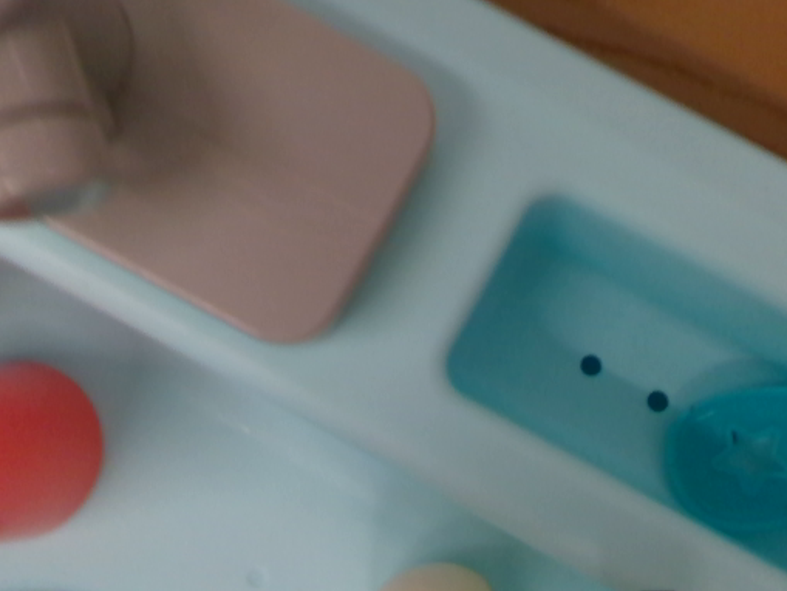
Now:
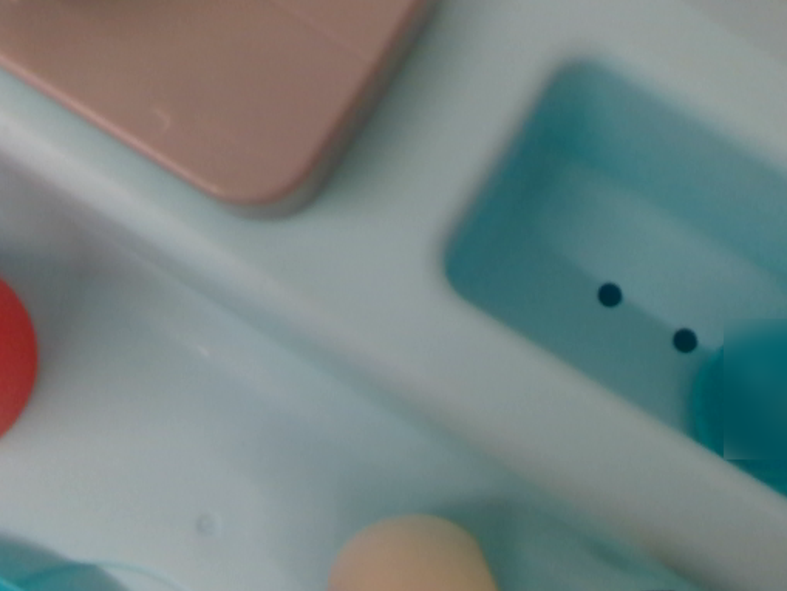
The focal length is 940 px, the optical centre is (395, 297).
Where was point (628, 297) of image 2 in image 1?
[606, 366]
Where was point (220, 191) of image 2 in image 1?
[263, 334]
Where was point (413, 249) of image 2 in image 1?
[420, 361]
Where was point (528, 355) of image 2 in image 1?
[518, 442]
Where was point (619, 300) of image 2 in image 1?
[599, 370]
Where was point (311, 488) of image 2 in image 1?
[343, 542]
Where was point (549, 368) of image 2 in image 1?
[536, 453]
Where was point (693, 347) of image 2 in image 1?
[665, 406]
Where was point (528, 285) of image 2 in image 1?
[520, 361]
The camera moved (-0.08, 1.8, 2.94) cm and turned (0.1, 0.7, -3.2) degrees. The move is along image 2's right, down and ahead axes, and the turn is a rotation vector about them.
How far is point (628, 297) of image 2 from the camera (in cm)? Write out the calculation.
In image 1: (606, 366)
Lens distortion: small
Without the rotation = (606, 366) rotated by (-0.1, -0.7, 3.2) degrees = (590, 379)
Shift in y = 379 - 297 = 82 px
Pixels from centre = 379 - 297 = 82 px
Depth = (focal length · move down - pixels from centre · move ahead) / shift = (940 · 1.8 - 82 · 2.94) / 82 = (1692 - 241.08) / 82 = 1450.92 / 82 = 17.7 cm
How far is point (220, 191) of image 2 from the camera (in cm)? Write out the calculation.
In image 1: (263, 334)
Lens distortion: small
Without the rotation = (263, 334) rotated by (-0.1, -0.7, 3.2) degrees = (249, 328)
Shift in y = 328 - 191 = 137 px
Pixels from centre = 328 - 297 = 31 px
Depth = (focal length · move down - pixels from centre · move ahead) / shift = (940 · 1.8 - 31 · 2.94) / 137 = (1692 - 91.14) / 137 = 1600.86 / 137 = 11.7 cm
